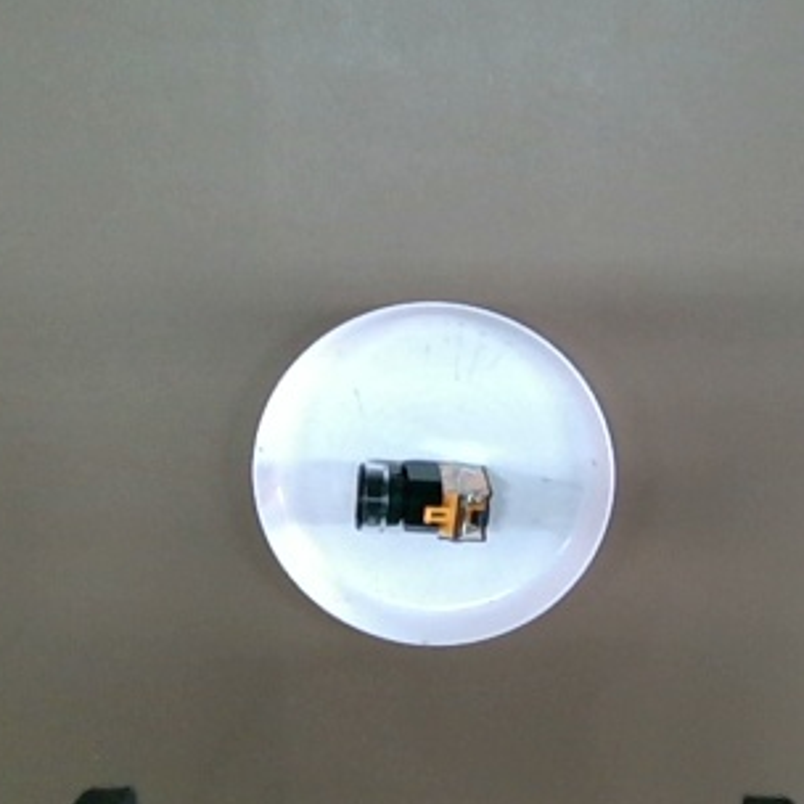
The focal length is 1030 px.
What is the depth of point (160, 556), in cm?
55.3
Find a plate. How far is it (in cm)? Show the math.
Pixel: (413, 379)
Edge pixels: (255, 473), (612, 473)
Size in the image = 612 - 255 = 357 px
Actual size ≈ 18.4 cm
Depth = focal length · actual size / size in the image = 1030 · 18.4 / 357 = 53.1 cm
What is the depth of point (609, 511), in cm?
55.0
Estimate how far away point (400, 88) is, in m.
0.488
